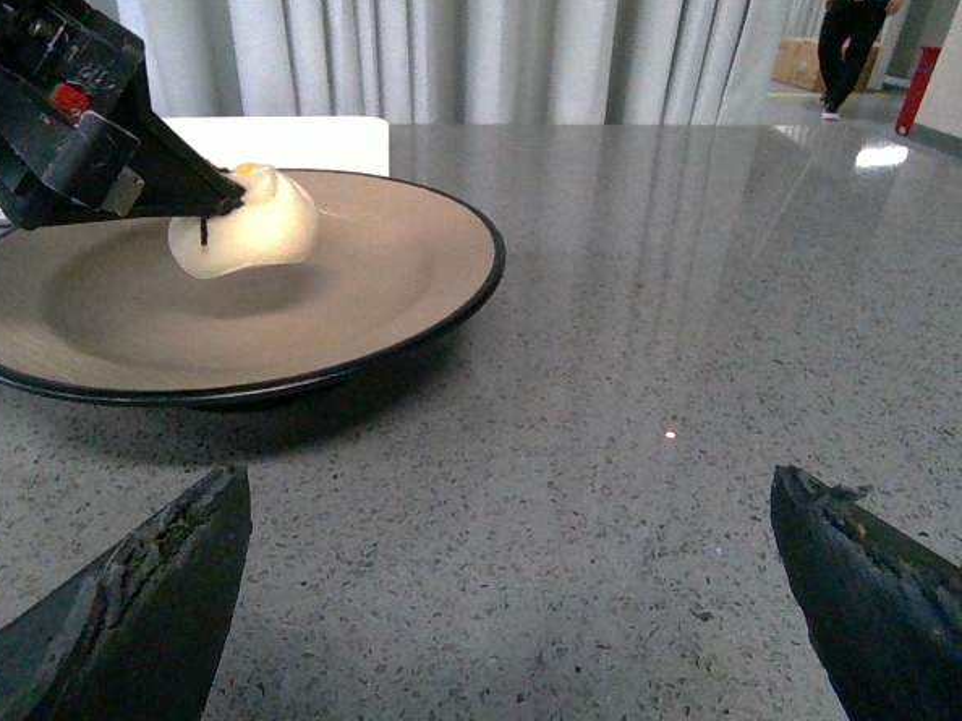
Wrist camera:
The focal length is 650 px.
**The plate located at (81, 311) on the left side of the tool?**
Yes

**Suppose you drive the end effector forward by 8.6 centimeters. Would you still come up short of the plate located at (81, 311)?**
Yes

